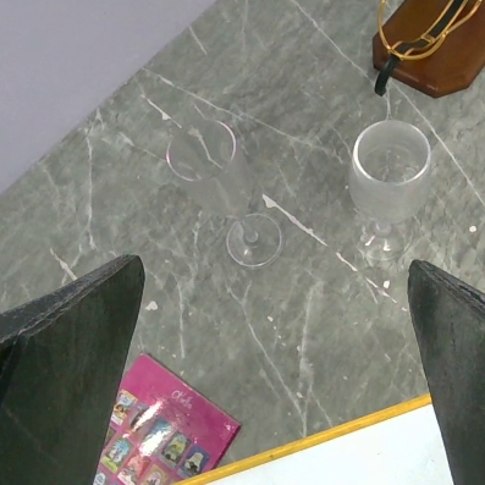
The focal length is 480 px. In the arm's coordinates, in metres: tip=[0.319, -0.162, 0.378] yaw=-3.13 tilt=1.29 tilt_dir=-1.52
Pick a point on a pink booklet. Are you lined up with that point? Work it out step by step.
Pink booklet: at (170, 435)
Where the gripper would land if lowered vertically: (340, 375)
Offset right in the image ≈ -0.171 m
Offset up in the image ≈ -0.056 m
Image right, in the arm's axes = (cos(yaw), sin(yaw)) = (cos(-3.13), sin(-3.13)) = (-1.000, -0.012)
Image up, in the arm's axes = (-sin(yaw), cos(yaw)) = (0.012, -1.000)
Move = offset right × image right + offset up × image up = -0.171 × (-1.000, -0.012) + (-0.056) × (0.012, -1.000) = (0.170, 0.058) m
Target = tip + move = (0.319, -0.162) + (0.170, 0.058) = (0.489, -0.104) m
Distance to move = √(0.170² + 0.058²) = 0.180 m
Lined up (within 0.02 m)? 0.180 ≥ 0.02, so no
